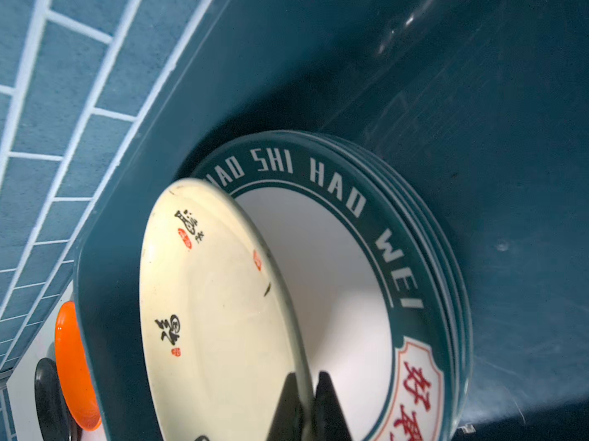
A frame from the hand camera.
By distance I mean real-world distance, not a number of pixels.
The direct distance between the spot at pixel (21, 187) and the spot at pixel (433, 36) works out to 35.9 cm.
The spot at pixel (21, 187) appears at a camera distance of 27.8 cm.
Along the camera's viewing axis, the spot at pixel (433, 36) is 12.6 cm out.
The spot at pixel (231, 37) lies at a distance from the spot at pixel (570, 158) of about 13.8 cm.
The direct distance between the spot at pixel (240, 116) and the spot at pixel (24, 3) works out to 14.6 cm.
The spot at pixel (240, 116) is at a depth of 14.9 cm.
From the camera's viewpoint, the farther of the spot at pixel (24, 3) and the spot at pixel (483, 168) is the spot at pixel (24, 3).
